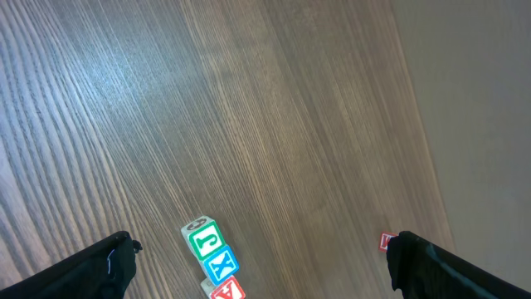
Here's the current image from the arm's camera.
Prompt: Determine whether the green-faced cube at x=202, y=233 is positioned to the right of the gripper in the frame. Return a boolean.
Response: false

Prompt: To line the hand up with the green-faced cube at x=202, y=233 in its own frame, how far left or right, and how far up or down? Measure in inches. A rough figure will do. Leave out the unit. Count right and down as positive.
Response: -2, 4

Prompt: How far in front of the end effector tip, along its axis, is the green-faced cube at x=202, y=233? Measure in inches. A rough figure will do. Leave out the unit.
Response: 5

